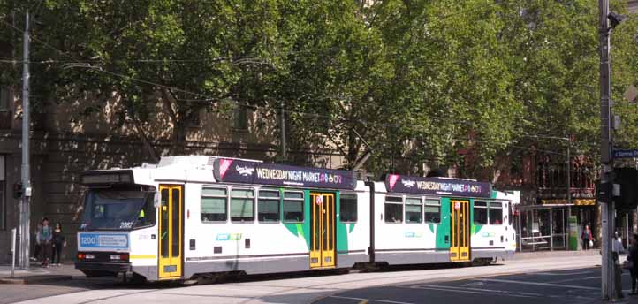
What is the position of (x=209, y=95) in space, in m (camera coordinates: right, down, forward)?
(-3.80, -1.95, 30.91)

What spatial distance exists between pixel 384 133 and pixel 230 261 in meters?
15.9

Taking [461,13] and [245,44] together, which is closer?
[245,44]

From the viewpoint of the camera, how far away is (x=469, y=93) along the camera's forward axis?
126 feet

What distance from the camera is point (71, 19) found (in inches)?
1124

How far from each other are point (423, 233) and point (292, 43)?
7.98 meters

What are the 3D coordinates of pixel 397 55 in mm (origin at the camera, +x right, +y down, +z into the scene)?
(3166, -3917, 35969)

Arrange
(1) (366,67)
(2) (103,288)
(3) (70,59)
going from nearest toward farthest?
1. (2) (103,288)
2. (3) (70,59)
3. (1) (366,67)

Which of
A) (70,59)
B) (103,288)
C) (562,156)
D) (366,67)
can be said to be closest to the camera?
(103,288)

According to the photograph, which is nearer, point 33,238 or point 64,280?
point 64,280

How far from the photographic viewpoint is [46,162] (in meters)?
33.2

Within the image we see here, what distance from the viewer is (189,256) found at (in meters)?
21.9

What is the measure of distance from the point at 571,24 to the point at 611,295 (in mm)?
32311

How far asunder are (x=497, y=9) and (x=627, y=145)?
48.4ft

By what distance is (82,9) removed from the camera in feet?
90.5

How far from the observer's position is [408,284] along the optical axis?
77.9 feet

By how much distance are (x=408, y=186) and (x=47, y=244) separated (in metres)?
12.3

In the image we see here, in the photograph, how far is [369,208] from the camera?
2881 cm

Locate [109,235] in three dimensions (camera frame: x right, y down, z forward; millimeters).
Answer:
(-4975, 1980, 21062)

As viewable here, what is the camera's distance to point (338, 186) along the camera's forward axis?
1073 inches

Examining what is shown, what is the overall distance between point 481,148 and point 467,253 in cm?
1141

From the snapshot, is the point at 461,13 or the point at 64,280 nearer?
the point at 64,280

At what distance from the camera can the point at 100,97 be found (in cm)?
3381
